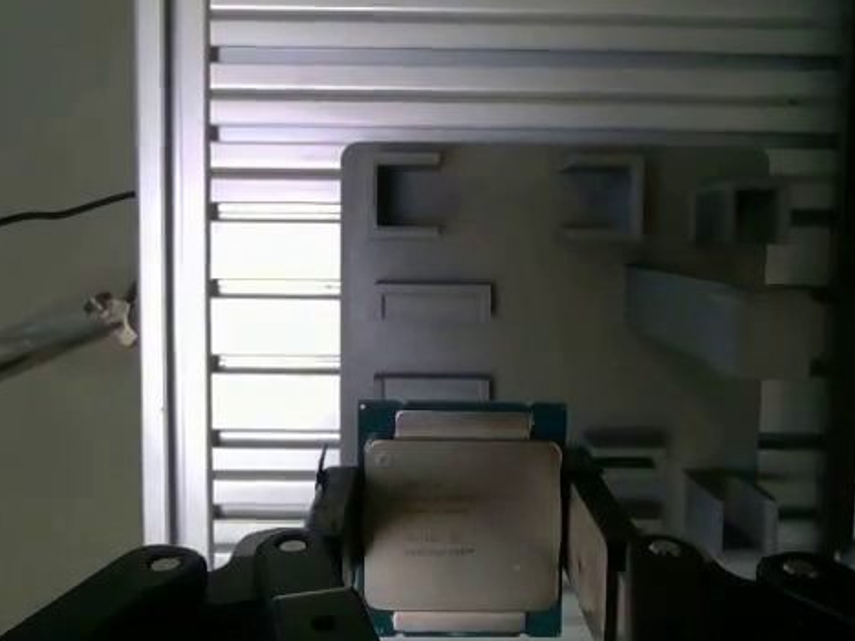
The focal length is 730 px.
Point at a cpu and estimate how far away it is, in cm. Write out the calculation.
Position in the image: (462, 532)
Endpoints: (462, 403), (462, 634)
Span in pixels = 634 - 403 = 231 px
Physical span: about 5.0 cm
Depth = focal length * physical span / span in pixels = 730 * 5.0 / 231 = 15.8 cm
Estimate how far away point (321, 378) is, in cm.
37.8
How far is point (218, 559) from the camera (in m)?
0.385
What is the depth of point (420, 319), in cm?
36.7
